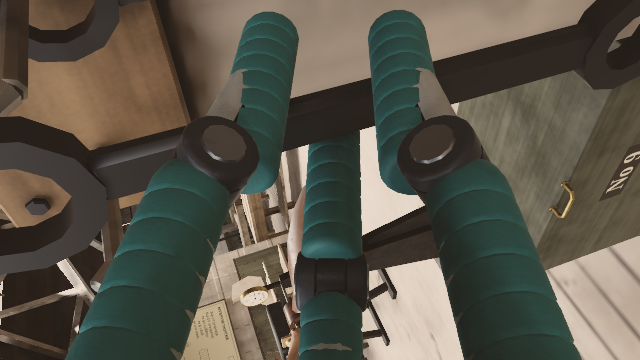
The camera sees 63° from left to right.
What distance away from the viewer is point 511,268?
69 mm

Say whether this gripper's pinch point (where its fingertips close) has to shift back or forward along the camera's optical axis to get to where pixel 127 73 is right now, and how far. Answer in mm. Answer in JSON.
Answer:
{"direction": "forward", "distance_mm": 78}

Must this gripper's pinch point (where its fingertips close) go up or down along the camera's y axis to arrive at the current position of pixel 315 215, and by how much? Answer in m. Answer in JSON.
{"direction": "down", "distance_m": 0.029}

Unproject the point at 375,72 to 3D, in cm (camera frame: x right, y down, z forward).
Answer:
(1.2, -2.3, 11.3)

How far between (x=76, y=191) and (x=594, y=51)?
13.6 centimetres

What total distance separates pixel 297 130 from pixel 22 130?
0.189 feet

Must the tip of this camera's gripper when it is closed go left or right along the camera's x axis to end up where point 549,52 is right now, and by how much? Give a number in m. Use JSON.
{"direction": "right", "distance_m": 0.057}

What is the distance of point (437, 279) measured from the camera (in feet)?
12.112

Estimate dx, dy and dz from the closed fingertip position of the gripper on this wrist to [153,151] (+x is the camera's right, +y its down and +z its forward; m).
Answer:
(-0.040, 0.015, -0.013)

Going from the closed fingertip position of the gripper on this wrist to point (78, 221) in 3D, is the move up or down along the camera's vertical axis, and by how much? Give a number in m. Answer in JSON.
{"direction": "down", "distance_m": 0.031}

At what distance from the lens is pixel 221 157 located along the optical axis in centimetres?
8.7

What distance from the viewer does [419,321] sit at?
435.0 centimetres

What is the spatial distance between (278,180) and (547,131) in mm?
6912

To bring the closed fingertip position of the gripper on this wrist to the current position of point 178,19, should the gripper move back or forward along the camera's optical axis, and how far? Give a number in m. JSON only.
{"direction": "forward", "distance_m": 0.087}

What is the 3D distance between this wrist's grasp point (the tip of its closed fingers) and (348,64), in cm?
14.0

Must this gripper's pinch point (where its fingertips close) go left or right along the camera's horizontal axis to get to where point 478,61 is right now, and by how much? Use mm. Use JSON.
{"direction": "right", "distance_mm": 37}

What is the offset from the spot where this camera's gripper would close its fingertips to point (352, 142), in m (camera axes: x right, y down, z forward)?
(0.005, 0.012, 0.007)

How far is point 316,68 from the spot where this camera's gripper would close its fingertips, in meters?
0.134

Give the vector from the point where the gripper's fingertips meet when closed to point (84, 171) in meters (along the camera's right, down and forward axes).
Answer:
(-0.053, 0.020, -0.018)

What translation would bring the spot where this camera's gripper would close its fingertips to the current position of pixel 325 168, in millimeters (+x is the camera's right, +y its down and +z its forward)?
(-2, 19, -1)
